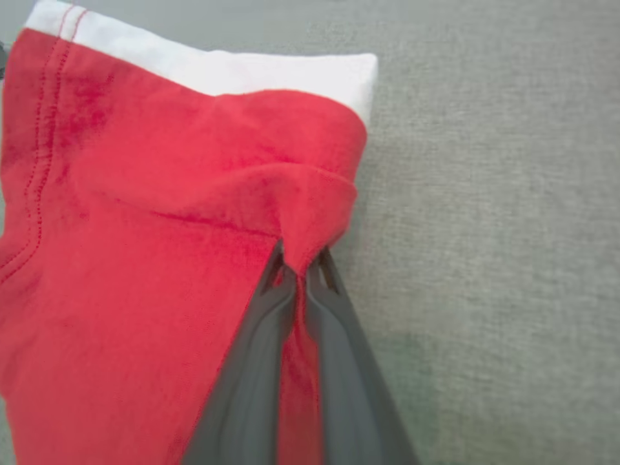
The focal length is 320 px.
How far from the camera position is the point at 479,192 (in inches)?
5.64

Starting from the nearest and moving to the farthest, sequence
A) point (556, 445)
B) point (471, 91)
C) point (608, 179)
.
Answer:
point (556, 445), point (608, 179), point (471, 91)

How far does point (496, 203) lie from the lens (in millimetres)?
139

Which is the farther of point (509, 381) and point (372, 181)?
point (372, 181)

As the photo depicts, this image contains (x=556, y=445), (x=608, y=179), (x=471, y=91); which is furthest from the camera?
(x=471, y=91)

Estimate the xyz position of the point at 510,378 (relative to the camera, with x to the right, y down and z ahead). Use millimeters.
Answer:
(71, 51, 112)

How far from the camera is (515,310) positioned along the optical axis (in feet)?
0.393

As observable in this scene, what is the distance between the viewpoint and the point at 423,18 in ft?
0.706

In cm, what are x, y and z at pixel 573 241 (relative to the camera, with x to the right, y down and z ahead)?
(10.3, 0.3, 12.4)

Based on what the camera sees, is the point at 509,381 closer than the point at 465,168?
Yes

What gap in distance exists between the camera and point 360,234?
0.489 ft

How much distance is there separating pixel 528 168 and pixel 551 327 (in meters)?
0.069

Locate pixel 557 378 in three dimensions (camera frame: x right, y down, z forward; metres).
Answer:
(0.085, 0.050, 0.108)

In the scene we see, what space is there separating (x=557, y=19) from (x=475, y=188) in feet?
0.445

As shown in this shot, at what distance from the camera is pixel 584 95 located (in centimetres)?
15.3

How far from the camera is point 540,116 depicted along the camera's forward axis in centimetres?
15.3

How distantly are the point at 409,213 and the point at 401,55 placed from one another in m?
0.117

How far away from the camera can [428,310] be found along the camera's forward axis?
12.8 cm

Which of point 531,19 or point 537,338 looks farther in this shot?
point 531,19

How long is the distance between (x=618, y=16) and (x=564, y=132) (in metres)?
0.103

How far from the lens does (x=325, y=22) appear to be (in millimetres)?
245

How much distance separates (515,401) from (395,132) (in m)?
0.130
